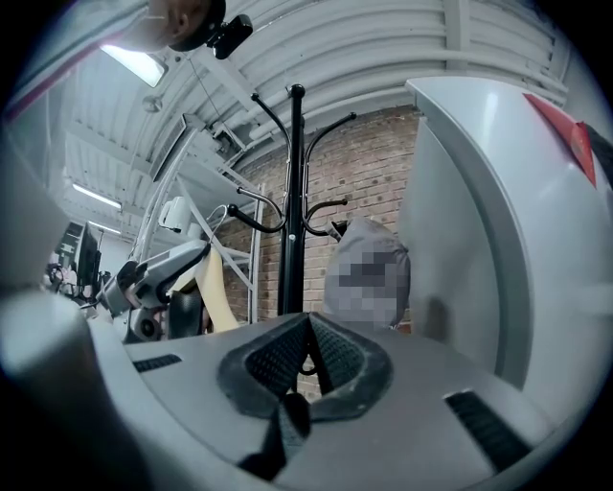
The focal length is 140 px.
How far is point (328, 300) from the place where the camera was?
0.185 metres

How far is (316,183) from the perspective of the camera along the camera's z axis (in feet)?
3.109

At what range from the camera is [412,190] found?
0.328 m

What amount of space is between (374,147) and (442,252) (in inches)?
35.92

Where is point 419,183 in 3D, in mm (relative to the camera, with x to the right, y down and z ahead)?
(259, -143, 278)

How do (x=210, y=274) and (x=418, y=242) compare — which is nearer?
(x=210, y=274)

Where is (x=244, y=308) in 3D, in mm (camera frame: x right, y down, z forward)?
(-461, 461, 958)

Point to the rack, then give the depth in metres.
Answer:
(293,193), 0.288 metres

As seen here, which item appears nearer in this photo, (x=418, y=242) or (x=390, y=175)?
(x=418, y=242)

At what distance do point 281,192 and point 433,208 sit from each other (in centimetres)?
101.6

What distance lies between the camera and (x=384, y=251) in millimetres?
175

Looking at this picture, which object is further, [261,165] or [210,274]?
[261,165]

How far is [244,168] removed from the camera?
1.455 metres

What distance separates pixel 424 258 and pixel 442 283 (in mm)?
104

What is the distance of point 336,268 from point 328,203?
0.263m

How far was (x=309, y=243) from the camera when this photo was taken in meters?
0.855

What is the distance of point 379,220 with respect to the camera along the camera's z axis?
2.319 ft

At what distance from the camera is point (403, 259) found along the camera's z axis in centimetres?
17.1
